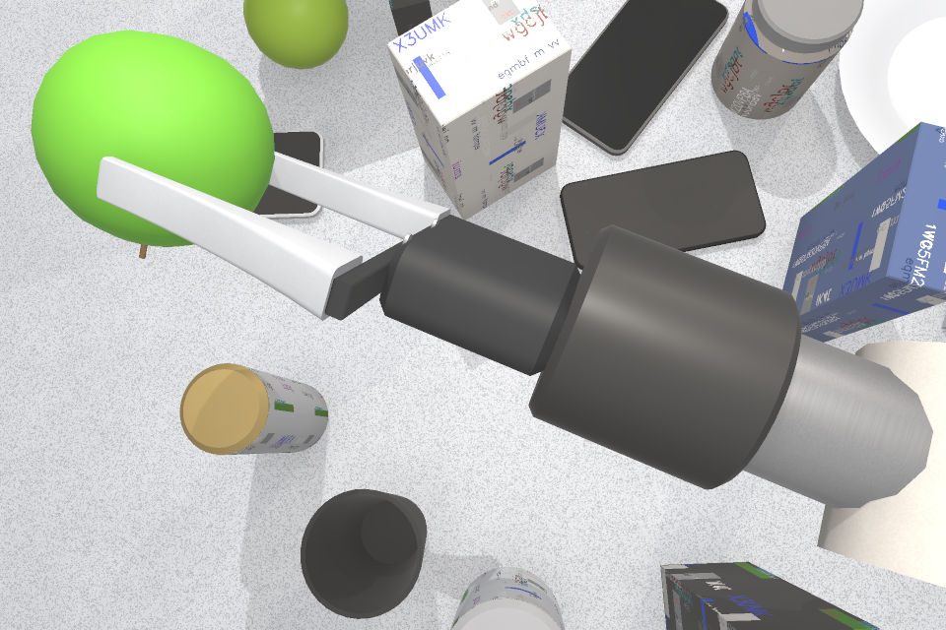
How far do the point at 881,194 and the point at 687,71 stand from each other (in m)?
0.21

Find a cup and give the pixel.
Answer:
(364, 552)

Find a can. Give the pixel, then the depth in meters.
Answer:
(250, 411), 0.387 meters

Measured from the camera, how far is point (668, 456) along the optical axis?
0.22 m

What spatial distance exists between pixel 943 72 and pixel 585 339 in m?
0.51

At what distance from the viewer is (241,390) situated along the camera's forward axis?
0.39m

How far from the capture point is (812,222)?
49.2 centimetres

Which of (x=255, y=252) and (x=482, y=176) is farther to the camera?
(x=482, y=176)

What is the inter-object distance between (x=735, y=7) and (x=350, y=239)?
14.69 inches

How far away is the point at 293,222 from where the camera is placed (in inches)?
21.65

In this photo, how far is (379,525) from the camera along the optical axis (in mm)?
497

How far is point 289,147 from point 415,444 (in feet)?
0.86

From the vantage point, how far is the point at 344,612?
15.48 inches

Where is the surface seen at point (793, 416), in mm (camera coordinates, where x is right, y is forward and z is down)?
(100, 210, 32)

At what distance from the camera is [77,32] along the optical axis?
59.7 centimetres

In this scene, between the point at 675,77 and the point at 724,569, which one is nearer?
the point at 724,569

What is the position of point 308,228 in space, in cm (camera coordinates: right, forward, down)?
(-13.3, 54.8, -7.0)

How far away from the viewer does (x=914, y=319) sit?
0.50 meters

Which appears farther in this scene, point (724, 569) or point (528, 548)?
point (528, 548)
